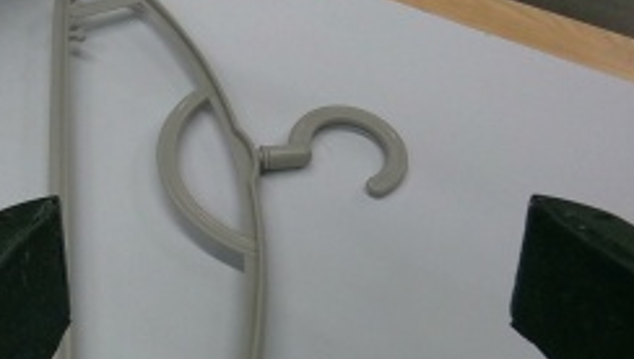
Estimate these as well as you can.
Q: From this vantage point, how far off is the tabletop located at (469, 269)? Use a full sentence.
A: The image puts the tabletop located at (469, 269) at a depth of 11 inches.
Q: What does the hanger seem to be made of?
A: Grey plastic
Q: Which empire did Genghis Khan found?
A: Genghis Khan founded the Mongol Empire.
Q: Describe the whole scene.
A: A grey hanger with a curved hook lies on a plain white surface, with part of it running out of view. A strip of light wood crosses the top right corner. Two dark gripper fingers reach in from the left and right edges.
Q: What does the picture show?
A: A grey clothes hanger lies on a white surface between two dark gripper fingers.
